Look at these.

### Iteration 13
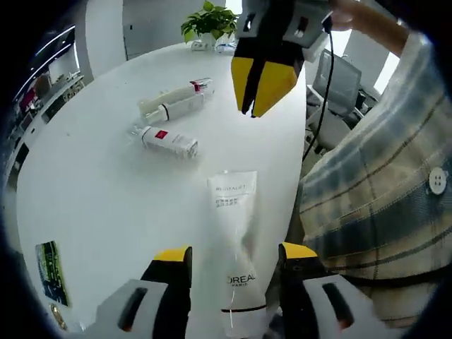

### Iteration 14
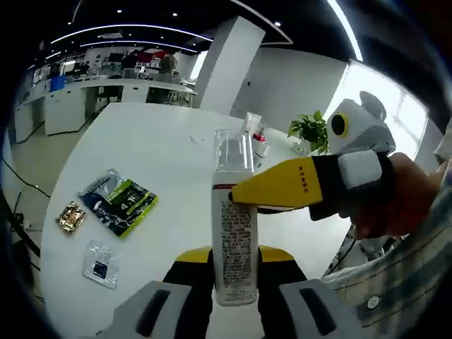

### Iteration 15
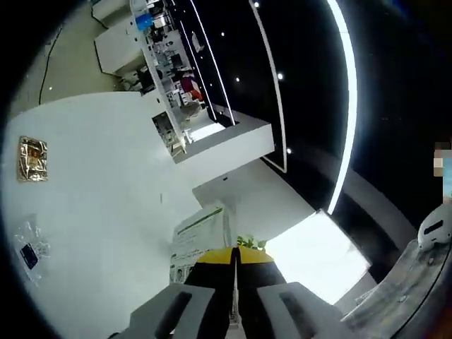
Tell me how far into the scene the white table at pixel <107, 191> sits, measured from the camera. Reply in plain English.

Depth: 8.6 in.

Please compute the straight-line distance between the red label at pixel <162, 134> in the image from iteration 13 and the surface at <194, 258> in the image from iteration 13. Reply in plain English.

The distance is about 6.4 in.

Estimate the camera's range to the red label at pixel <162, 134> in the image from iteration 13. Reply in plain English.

Close to 7.3 in.

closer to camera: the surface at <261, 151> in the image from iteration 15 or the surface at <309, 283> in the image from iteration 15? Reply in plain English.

Closer: the surface at <309, 283> in the image from iteration 15

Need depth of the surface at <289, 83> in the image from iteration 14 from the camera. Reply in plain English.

I'd say 92.5 in.

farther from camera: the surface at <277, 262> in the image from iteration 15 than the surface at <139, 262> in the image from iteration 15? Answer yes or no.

yes

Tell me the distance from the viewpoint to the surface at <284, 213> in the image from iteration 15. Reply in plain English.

It's about 111.5 in away.

